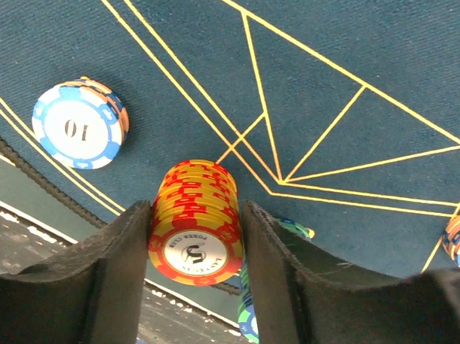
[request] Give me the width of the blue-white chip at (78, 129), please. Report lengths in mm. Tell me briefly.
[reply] The width across the blue-white chip at (78, 129) works out to 40 mm.
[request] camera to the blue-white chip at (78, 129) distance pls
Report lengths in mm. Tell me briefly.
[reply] Measured from the camera, the blue-white chip at (78, 129) is 144 mm away.
